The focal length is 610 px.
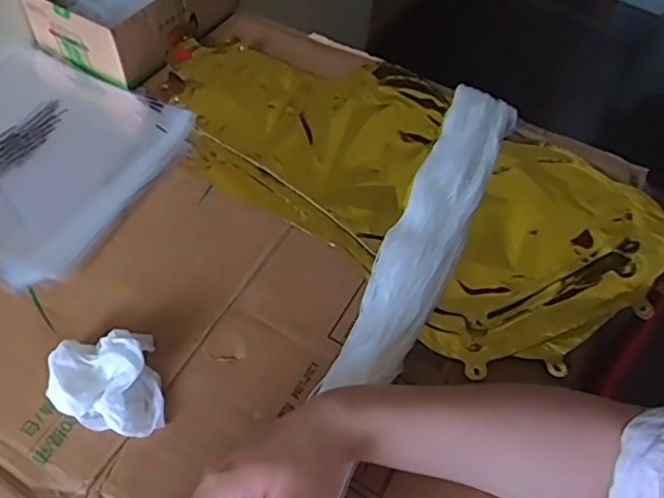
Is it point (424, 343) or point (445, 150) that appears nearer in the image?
point (424, 343)

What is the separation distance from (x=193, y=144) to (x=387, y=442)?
1.102 ft

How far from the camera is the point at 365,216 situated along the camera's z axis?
0.522 metres

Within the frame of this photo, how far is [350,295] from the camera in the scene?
484mm

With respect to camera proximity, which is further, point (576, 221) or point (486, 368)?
point (576, 221)

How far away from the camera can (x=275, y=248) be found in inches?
19.83

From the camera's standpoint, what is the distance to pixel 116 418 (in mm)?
394

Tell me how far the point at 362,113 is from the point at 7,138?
0.332 meters

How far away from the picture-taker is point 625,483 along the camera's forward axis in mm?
372

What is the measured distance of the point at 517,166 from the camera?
585 millimetres

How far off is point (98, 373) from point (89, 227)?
144 millimetres

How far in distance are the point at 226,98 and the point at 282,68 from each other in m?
0.072

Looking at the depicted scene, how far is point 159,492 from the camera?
1.267 feet

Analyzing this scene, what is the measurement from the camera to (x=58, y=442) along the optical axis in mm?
397

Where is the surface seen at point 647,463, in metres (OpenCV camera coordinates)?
(0.181, 0.124, 0.364)

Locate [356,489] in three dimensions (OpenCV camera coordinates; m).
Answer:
(0.016, 0.158, 0.405)

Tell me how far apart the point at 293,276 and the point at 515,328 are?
0.178m

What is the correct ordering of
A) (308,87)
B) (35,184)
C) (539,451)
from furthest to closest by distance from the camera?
(308,87) > (35,184) > (539,451)

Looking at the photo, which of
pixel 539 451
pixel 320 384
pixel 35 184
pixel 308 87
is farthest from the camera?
pixel 308 87

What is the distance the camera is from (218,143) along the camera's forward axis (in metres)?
0.562

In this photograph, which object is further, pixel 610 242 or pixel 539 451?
pixel 610 242

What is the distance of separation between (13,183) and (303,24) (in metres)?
0.987

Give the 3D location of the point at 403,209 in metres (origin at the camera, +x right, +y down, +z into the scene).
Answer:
(0.061, -0.034, 0.532)
